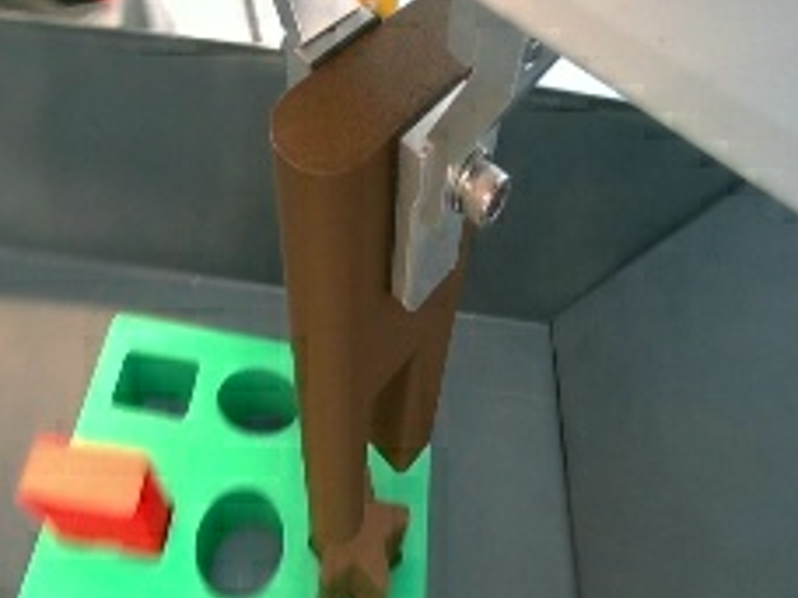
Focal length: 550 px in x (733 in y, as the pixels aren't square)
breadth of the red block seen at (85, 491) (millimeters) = 48
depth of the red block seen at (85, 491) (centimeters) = 28.1
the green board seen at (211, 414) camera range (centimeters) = 36.0
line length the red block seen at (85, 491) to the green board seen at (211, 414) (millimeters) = 94
